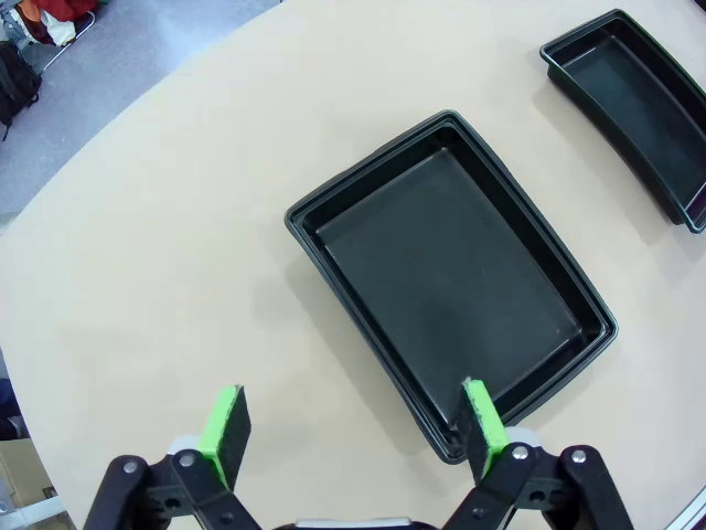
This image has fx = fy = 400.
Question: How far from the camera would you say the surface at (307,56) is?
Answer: approximately 306 mm

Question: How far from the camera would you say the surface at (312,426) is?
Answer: approximately 253 mm

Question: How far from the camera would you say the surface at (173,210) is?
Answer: approximately 295 mm

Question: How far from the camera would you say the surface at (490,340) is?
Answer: approximately 248 mm

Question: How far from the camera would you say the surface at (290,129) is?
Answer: approximately 294 mm

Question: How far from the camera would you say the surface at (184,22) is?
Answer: approximately 1404 mm

